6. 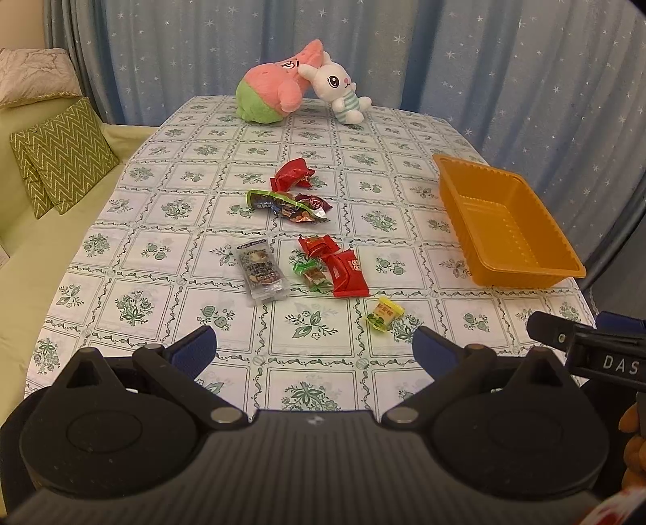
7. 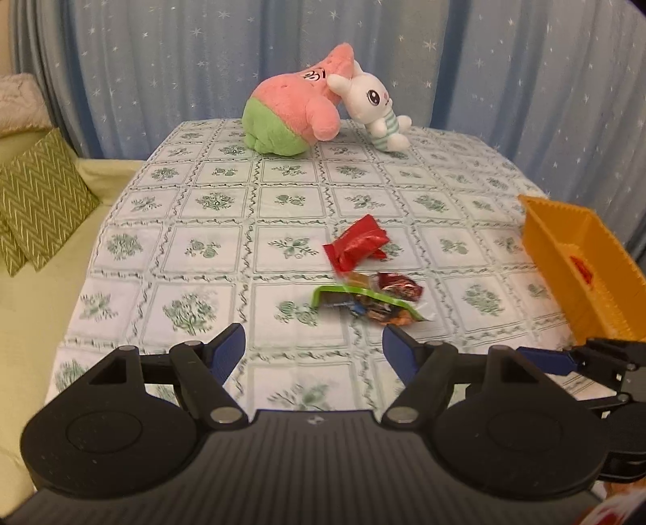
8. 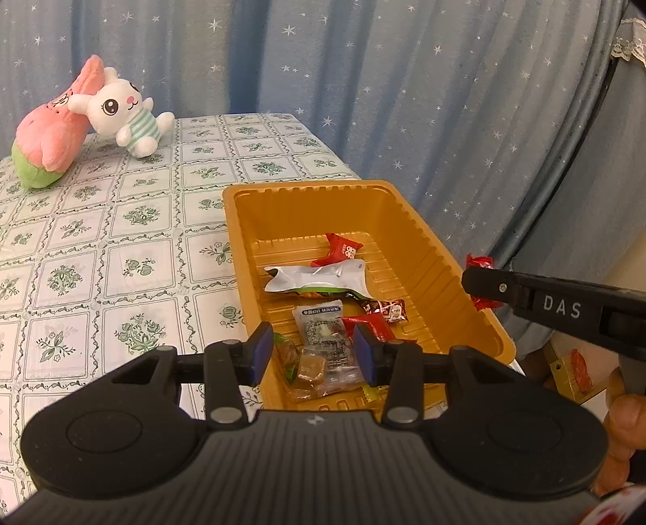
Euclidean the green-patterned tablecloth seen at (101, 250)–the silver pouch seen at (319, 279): 10.3 in
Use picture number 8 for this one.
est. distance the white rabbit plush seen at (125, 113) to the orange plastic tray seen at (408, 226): 18.4 in
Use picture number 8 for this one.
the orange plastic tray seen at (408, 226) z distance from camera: 13.4 in
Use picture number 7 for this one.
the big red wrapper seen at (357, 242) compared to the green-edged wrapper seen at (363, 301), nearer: the green-edged wrapper
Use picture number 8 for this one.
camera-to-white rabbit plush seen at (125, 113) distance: 15.2 in
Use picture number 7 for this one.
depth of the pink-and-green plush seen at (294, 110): 16.6 in
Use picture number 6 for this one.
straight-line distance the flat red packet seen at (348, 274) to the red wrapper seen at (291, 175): 7.7 in
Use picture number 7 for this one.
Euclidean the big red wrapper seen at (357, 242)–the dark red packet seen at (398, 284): 2.3 in
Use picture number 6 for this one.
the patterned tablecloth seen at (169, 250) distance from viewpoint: 14.1 in
